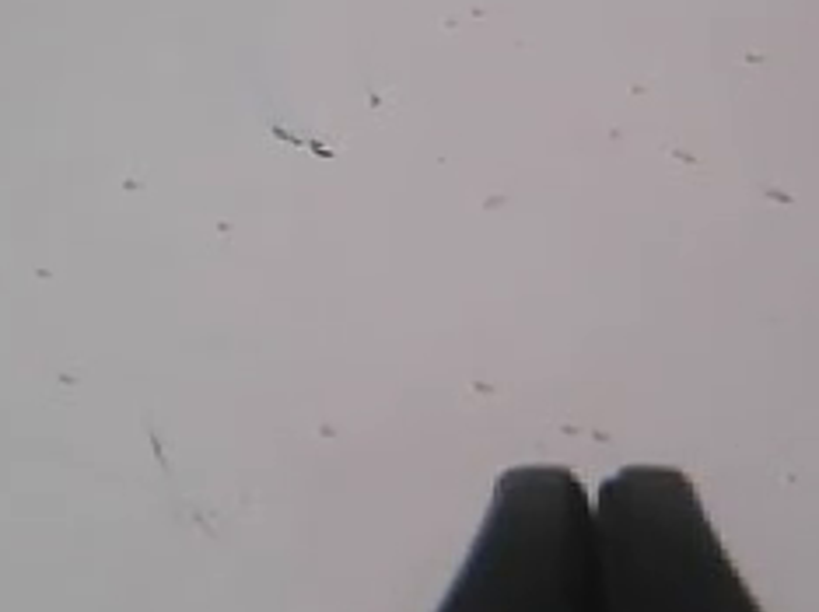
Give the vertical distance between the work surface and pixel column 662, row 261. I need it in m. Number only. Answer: 0.000
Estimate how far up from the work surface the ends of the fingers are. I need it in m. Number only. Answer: 0.124
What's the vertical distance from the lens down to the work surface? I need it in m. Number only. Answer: 0.232
